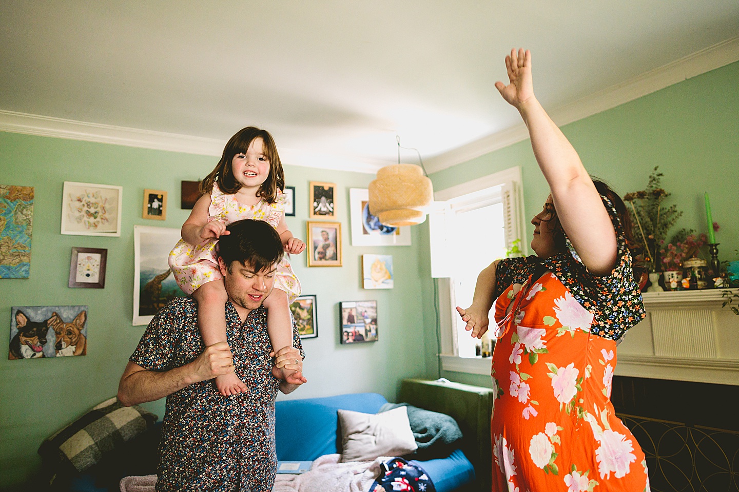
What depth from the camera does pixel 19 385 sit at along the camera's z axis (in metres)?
3.22

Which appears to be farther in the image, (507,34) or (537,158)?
(507,34)

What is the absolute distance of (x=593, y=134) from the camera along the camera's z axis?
3355mm

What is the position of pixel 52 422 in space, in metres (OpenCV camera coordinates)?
(-2.21, 1.23, 3.28)

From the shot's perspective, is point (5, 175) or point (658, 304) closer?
point (658, 304)

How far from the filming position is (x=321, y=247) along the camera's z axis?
14.6ft

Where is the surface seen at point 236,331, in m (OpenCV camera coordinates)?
(-0.44, 0.28, 1.56)

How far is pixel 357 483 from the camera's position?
3078mm

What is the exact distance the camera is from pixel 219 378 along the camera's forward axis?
1.41 meters

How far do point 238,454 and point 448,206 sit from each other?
3.64 m

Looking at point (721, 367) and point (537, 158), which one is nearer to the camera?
point (537, 158)

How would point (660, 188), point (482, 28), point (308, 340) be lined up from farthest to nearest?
point (308, 340) > point (660, 188) > point (482, 28)

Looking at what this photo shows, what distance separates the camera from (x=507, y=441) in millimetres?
1193

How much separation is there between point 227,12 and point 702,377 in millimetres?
3149

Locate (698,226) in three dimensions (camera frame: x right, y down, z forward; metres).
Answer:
(1.94, -0.11, 2.77)

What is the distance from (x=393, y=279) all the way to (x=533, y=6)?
2.99 meters

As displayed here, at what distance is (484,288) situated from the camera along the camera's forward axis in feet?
4.90

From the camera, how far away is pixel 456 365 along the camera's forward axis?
4457 millimetres

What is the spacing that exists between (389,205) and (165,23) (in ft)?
5.84

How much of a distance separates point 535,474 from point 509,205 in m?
3.08

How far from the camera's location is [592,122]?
11.1 feet

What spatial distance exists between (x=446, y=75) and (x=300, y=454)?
9.44 feet

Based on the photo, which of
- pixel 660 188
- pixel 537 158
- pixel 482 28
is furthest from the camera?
pixel 660 188
